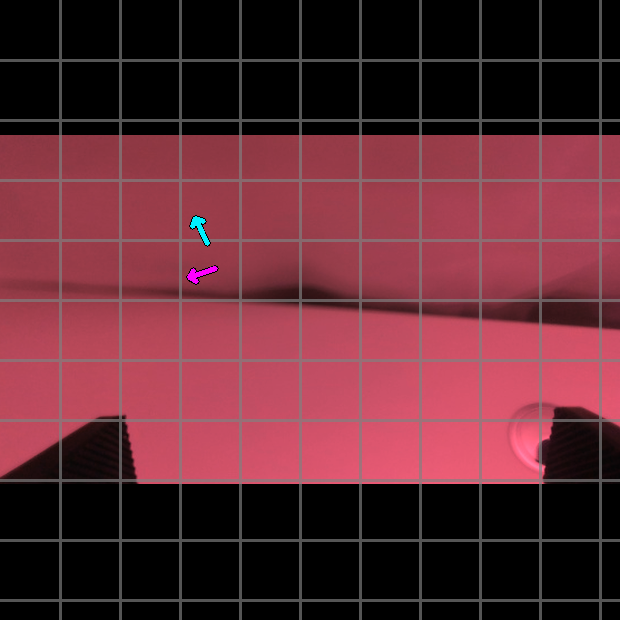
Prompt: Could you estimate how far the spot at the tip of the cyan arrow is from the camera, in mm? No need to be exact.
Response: 387 millimeters.

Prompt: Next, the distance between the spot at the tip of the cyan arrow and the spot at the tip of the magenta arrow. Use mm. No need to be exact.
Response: 87 millimeters.

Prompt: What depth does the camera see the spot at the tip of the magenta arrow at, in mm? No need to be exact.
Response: 460 millimeters.

